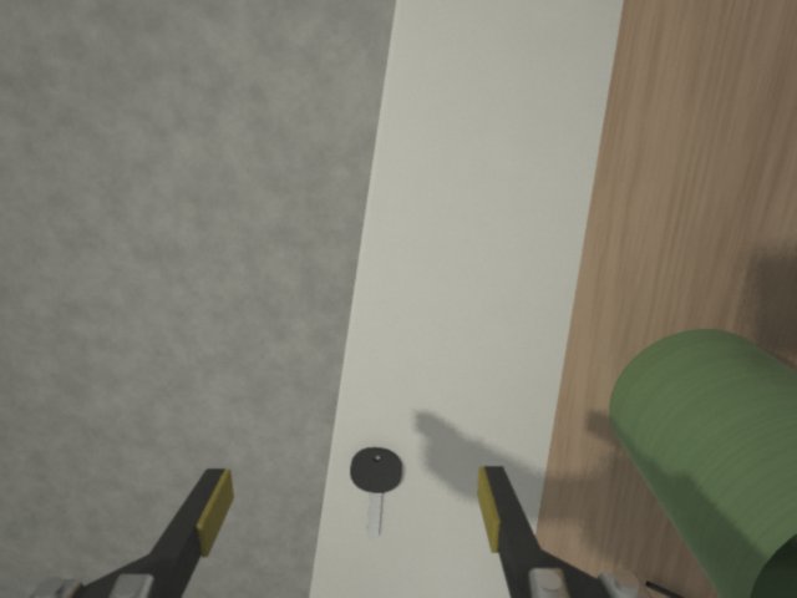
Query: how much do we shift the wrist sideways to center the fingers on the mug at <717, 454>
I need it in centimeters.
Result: 12.0 centimeters to the right.
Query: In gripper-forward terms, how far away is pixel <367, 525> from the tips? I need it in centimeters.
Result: Approx. 10.4 centimeters.
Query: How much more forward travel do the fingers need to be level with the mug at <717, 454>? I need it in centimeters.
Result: Approx. 2.6 centimeters.
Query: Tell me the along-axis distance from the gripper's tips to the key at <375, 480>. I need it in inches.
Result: Approx. 4.0 inches.
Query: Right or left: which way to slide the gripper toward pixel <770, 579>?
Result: Right.
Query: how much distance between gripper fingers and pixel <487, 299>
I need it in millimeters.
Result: Approx. 113 millimeters.
